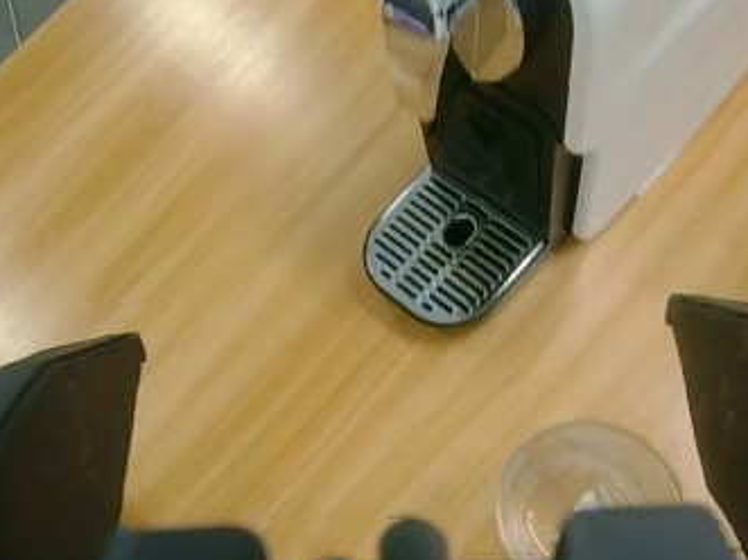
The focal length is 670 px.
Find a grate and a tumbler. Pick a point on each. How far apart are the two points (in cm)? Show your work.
Grate: at (455, 245), depth ≈ 36.2 cm
Tumbler: at (586, 477), depth ≈ 34.4 cm
Offset across the image ≈ 14.0 cm
Depth offset = 36.2 − 34.4 = 1.8 cm
Straight-line distance = √(offset across the image² + depth offset²) = √(14.0² + 1.8²) = 14.1 cm
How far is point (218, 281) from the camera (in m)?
0.411
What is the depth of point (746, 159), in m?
0.375
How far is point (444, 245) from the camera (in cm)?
36.4
